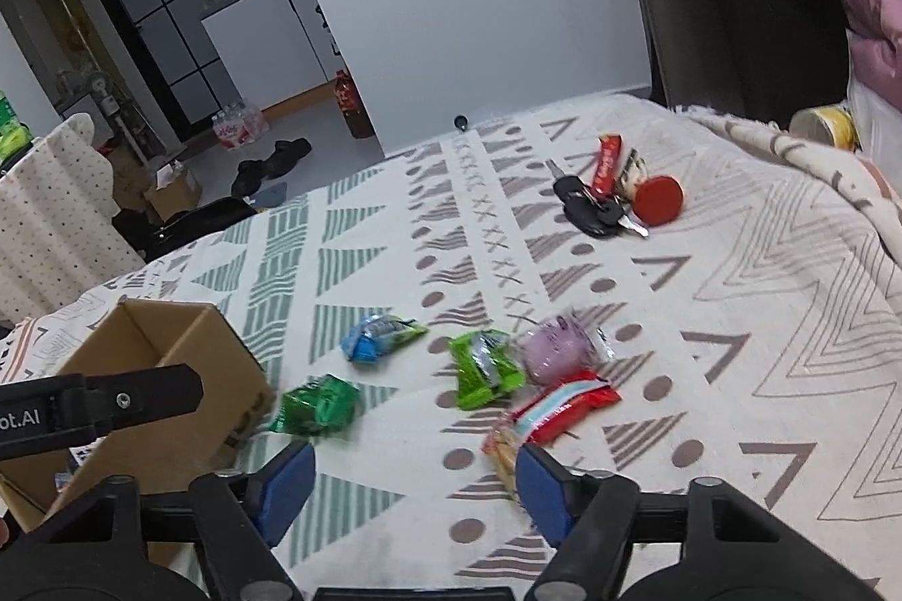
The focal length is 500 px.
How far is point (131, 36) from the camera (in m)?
2.496
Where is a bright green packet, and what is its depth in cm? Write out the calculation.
Location: (487, 373)
Opposite edges: (467, 333), (494, 398)
Size in pixels = √((494 − 467)² + (398 − 333)²) = 70 px
True size ≈ 4.5 cm
Distance = focal length × true size ÷ size in pixels = 500 × 4.5 ÷ 70 = 32.1 cm
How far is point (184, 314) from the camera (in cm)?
35.0
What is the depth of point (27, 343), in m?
0.684
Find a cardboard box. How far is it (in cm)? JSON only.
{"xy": [141, 333], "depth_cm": 41.9}
